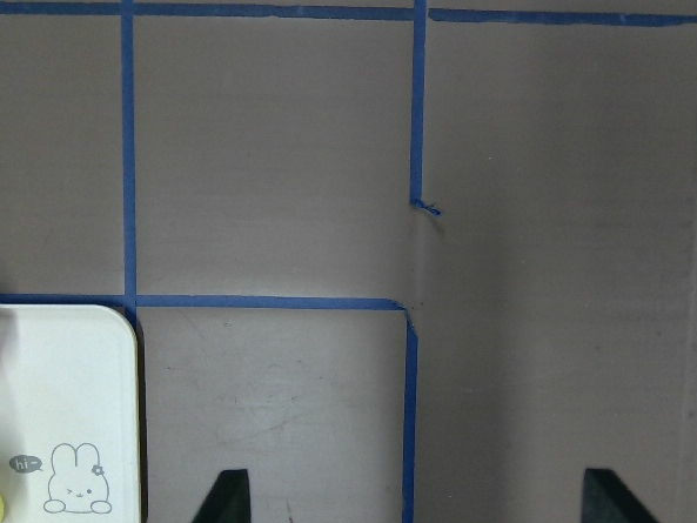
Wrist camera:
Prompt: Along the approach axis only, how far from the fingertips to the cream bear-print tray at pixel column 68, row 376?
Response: About 11.8in.

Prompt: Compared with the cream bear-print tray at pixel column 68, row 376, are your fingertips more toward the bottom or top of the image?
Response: Bottom.

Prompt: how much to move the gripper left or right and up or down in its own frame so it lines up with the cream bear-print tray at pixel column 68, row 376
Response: Left: 11.0in / down: 2.1in.

